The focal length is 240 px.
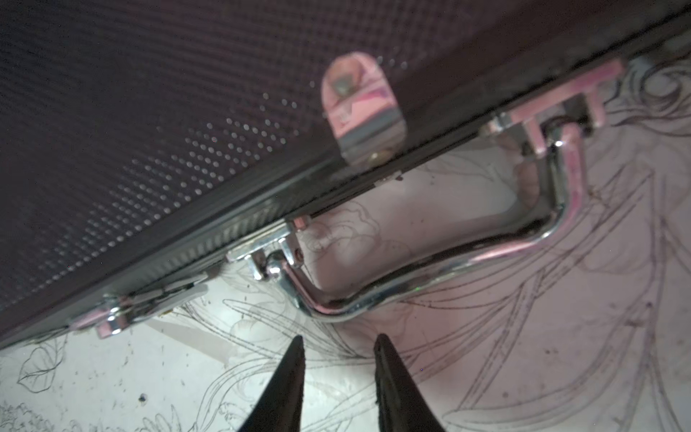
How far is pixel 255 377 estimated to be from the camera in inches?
4.64

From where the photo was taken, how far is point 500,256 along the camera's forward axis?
8.6cm

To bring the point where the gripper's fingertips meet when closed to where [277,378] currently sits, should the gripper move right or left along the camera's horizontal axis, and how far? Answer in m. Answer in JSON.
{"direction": "left", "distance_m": 0.019}

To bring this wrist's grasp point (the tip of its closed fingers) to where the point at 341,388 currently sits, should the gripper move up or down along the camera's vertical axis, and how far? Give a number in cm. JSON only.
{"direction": "down", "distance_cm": 2.2}

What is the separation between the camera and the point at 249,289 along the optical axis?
11.9 cm

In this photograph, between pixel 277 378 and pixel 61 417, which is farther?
pixel 61 417

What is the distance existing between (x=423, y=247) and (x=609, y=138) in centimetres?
7.1

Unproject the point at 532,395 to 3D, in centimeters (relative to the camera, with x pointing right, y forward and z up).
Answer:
(7.1, 8.9, -6.3)

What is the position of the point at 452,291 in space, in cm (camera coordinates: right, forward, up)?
(4.5, 9.6, -2.9)

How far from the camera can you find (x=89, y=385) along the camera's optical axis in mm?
147

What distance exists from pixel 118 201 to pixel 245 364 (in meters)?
0.09

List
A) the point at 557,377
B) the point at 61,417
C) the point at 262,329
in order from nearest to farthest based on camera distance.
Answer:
the point at 557,377, the point at 262,329, the point at 61,417

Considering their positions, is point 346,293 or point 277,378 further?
point 346,293

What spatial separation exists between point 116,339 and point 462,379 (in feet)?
0.61

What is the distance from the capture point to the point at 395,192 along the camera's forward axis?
10.1 centimetres

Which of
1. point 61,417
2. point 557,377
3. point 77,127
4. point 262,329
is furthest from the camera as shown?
point 61,417

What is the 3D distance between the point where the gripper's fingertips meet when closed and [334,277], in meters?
0.03

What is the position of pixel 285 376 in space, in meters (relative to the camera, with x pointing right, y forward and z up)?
(-0.016, 0.073, -0.046)

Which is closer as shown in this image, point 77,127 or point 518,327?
point 77,127

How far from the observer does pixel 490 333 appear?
92 mm

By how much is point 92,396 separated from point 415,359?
193mm

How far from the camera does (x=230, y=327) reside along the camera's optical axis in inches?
4.78

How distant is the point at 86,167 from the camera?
0.06 m

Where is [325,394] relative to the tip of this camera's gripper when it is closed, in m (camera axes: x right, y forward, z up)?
(-0.007, 0.013, -0.026)

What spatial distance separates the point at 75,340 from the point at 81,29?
0.18 metres

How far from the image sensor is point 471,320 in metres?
0.09

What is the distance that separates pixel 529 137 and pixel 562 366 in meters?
0.08
